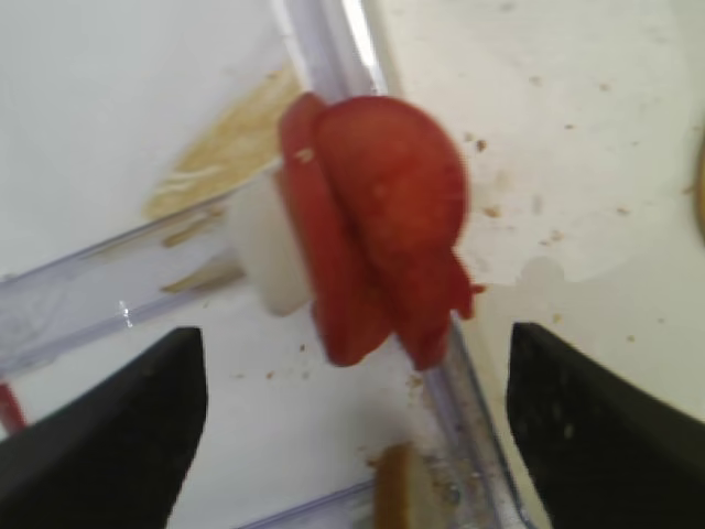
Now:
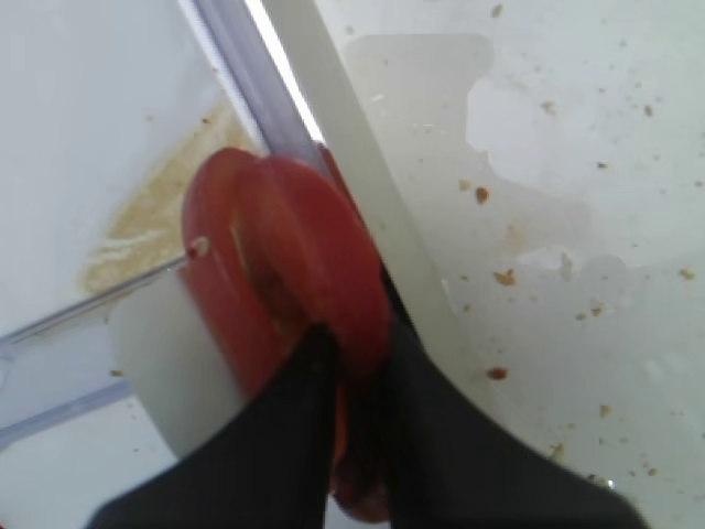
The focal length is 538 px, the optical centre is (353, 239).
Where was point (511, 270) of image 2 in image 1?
[497, 206]
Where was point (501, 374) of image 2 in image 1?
[481, 289]
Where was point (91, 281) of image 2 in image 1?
[154, 208]
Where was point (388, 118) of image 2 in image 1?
[414, 83]
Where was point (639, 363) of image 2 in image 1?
[587, 279]
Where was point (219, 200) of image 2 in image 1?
[310, 125]
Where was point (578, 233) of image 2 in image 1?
[549, 178]
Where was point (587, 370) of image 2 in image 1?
[549, 286]
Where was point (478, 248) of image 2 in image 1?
[475, 188]
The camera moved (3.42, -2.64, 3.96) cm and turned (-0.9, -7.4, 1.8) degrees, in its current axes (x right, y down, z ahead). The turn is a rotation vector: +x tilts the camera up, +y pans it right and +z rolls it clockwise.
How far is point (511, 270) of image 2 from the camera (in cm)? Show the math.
Same point in image 1: (497, 206)
Lens distortion: small
Corrected for the turn = (497, 206) rotated by (0.9, 7.4, -1.8) degrees = (573, 190)
Parallax in y = 190 − 270 = -80 px
Pixels from centre = 190 − 239 = -49 px
Depth = (focal length × move down − pixels from centre × move ahead) / parallax = (538 × (-2.64) − (-49) × 3.96) / (-80) = (-1420.32 − (-194.04)) / (-80) = -1226.28 / (-80) = 15.3 cm
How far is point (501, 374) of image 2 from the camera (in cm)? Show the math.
Same point in image 1: (481, 289)
Lens distortion: small
Corrected for the turn = (481, 289) rotated by (0.9, 7.4, -1.8) degrees = (558, 277)
Parallax in y = 277 − 374 = -97 px
Pixels from centre = 277 − 239 = 38 px
Depth = (focal length × move down − pixels from centre × move ahead) / parallax = (538 × (-2.64) − 38 × 3.96) / (-97) = (-1420.32 − 150.48) / (-97) = -1570.8 / (-97) = 16.2 cm
